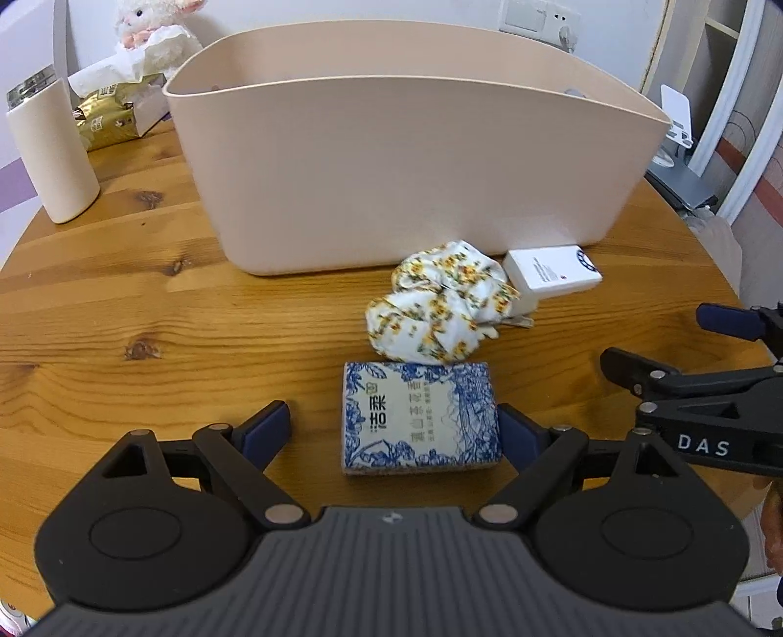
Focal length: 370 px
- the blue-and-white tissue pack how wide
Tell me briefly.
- The physical width of the blue-and-white tissue pack comes out to 61 mm.
